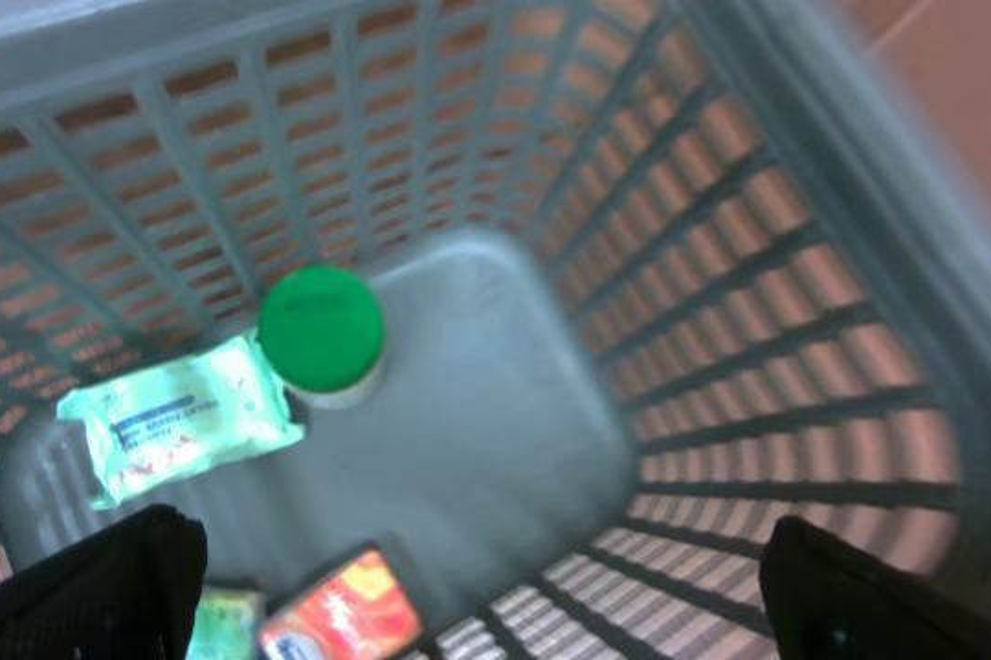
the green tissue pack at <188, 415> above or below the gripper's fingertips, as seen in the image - Above.
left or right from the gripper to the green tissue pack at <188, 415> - Left.
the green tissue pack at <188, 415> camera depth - 34.9 cm.
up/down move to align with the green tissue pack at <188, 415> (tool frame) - 12.6 cm down.
